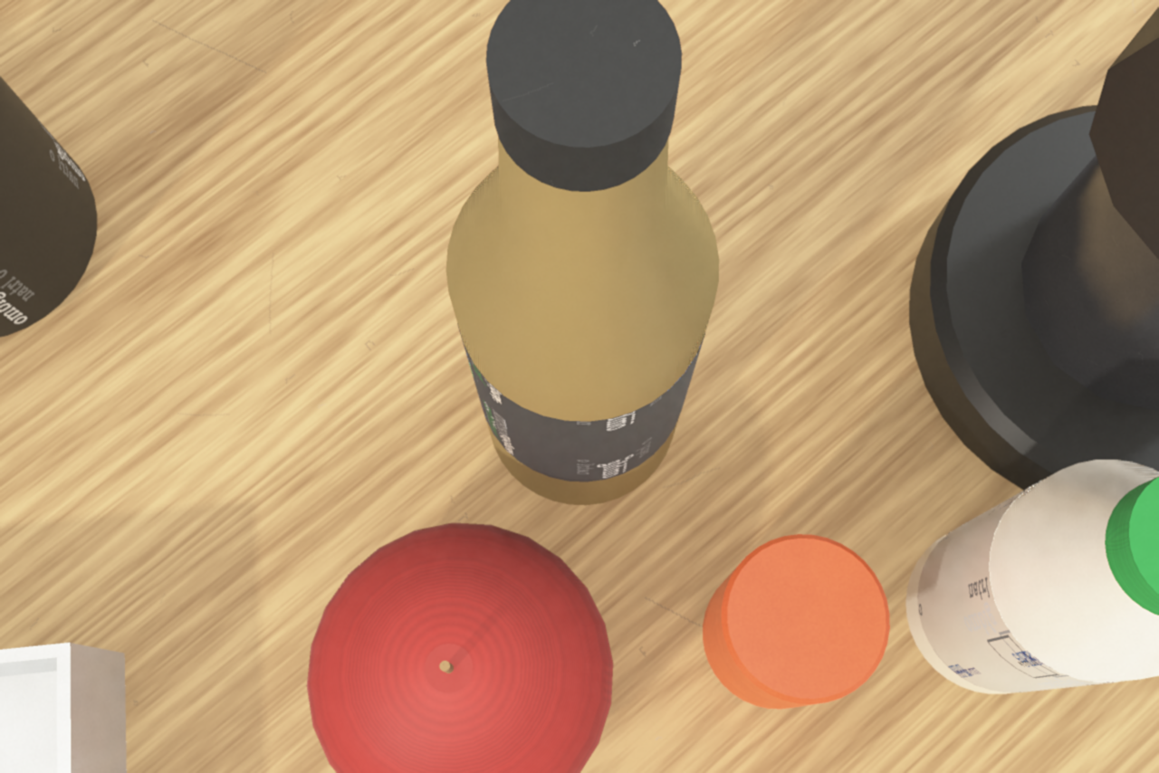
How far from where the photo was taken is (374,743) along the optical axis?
13.23 inches

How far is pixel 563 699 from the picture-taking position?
341 millimetres

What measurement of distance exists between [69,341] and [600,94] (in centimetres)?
28.7

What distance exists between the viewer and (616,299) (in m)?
0.262

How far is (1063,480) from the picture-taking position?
12.41 inches

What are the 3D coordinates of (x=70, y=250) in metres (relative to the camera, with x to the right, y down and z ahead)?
(-0.159, -0.043, 0.421)

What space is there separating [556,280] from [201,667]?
8.50 inches

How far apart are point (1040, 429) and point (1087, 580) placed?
0.106m

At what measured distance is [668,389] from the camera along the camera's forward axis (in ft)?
1.025

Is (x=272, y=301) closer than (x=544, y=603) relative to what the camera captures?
No

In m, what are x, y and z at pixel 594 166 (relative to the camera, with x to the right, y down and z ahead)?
(0.002, -0.034, 0.209)

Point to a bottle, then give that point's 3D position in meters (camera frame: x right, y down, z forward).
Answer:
(582, 250), at (0.001, -0.025, 0.243)

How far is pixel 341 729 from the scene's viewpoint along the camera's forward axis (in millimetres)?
342

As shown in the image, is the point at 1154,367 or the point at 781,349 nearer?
the point at 1154,367

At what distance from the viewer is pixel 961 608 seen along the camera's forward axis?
0.356 meters

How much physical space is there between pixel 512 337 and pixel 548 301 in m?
0.018

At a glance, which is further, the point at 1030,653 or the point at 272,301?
the point at 272,301

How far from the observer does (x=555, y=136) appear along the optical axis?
0.203 meters
